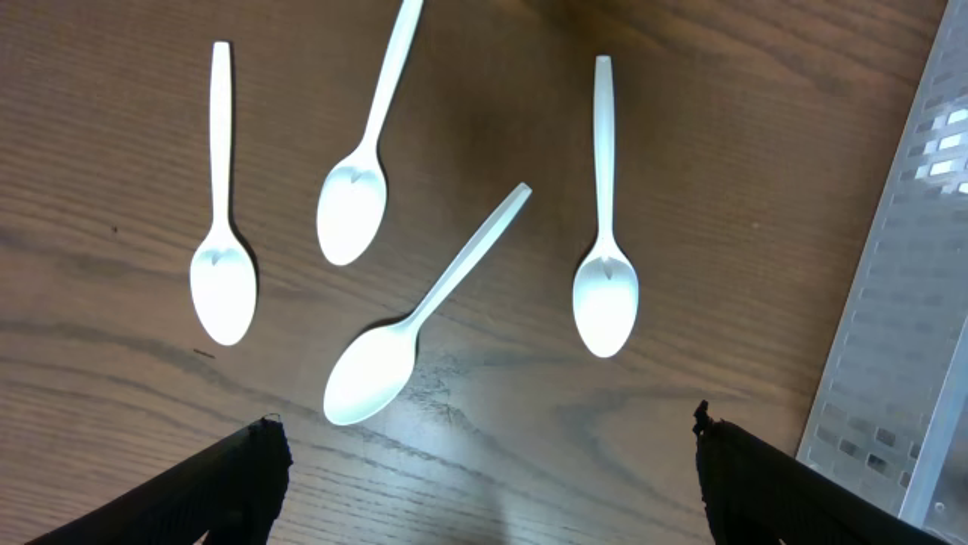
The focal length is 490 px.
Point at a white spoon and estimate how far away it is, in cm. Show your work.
Position in the image: (607, 280)
Edges: (605, 56), (605, 356)
Apparent size = 356 - 56 = 300 px
True size ≈ 17.0 cm
Distance = focal length * true size / apparent size = 490 * 17.0 / 300 = 27.8 cm
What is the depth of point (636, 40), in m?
0.276
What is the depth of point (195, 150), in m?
0.276
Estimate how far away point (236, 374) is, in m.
0.283
